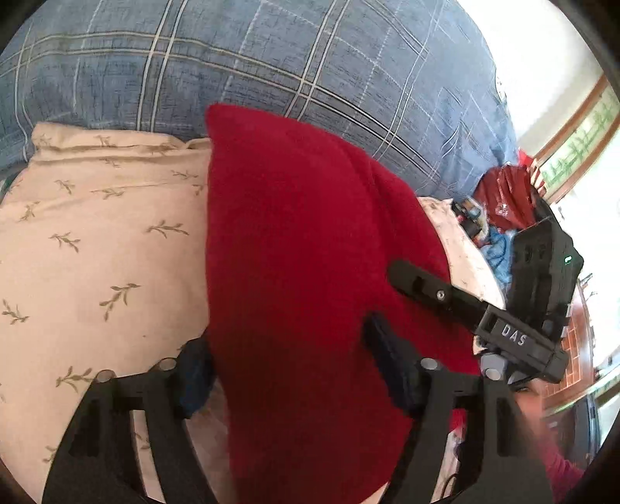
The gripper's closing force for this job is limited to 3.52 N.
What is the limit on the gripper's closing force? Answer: The closing force is limited to 3.52 N.
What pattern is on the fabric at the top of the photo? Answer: It has a plaid pattern of crossing pale lines.
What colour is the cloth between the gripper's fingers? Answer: The cloth is deep red.
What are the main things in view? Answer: Gripper, folded cloth, two cushion-like fabric items, background clutter
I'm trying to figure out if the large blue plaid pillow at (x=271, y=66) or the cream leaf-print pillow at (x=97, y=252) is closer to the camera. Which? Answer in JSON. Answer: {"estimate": "cream leaf-print pillow"}
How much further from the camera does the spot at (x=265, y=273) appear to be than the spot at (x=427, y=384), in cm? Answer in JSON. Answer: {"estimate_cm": 4.1}
